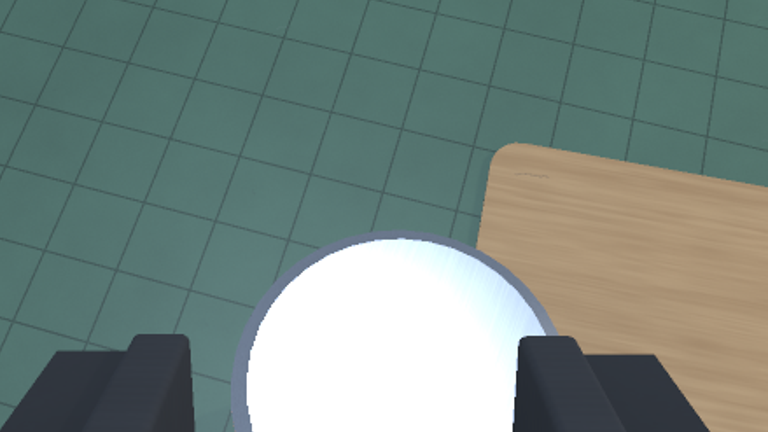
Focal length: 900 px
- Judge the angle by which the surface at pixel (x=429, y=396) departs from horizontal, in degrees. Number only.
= 0
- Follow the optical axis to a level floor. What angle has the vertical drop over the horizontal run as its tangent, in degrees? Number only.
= 65
